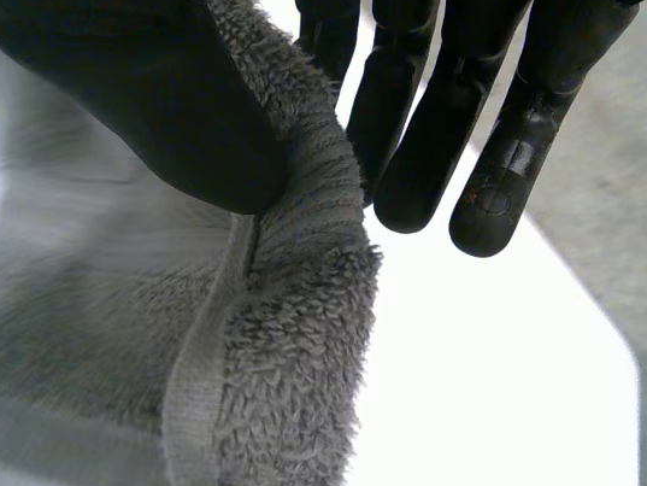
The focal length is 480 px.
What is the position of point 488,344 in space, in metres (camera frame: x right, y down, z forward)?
(0.163, 0.100, 0.463)

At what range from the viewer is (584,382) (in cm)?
54.0

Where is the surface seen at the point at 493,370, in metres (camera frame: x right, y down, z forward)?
(0.163, 0.123, 0.451)

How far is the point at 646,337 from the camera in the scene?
66.5 centimetres

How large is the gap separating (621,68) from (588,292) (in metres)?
0.31

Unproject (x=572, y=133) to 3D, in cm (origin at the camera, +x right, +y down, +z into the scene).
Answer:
(33.7, -14.8, 63.0)

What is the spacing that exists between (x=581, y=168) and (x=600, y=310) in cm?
20.3

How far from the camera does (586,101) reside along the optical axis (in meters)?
0.61

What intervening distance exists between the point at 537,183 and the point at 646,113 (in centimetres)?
15.5

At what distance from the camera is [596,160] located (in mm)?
625

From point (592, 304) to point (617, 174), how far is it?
0.18 meters

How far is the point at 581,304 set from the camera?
0.64 meters

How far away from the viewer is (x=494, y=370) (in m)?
0.45

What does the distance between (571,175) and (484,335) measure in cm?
32.1

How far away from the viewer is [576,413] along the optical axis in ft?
1.66

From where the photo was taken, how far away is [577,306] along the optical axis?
62.6 centimetres

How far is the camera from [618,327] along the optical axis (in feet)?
2.24
